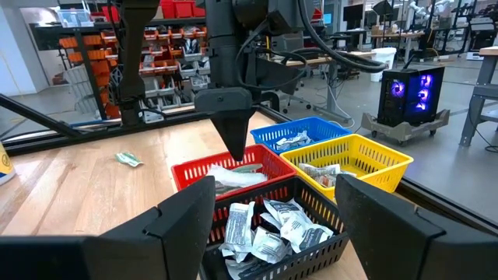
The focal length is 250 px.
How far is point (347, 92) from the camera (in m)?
3.914
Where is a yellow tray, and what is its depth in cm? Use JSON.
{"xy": [377, 163], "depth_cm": 38.8}
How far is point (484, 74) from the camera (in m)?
1.896
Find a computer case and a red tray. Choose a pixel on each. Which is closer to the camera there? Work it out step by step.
Computer case: pixel (410, 89), depth ≈ 216.3 cm
Red tray: pixel (189, 171), depth ≈ 38.3 cm
Comparison: 38.3 < 216.3
Closer: red tray
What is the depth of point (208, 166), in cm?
39.4
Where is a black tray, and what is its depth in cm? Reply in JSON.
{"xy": [305, 263], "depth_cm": 24.0}
